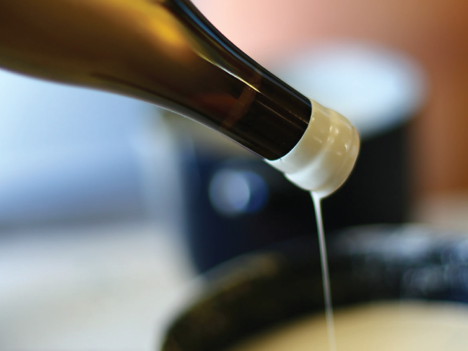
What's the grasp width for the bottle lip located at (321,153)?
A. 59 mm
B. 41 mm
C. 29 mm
C. 29 mm
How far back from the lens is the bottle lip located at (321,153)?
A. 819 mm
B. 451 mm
B. 451 mm
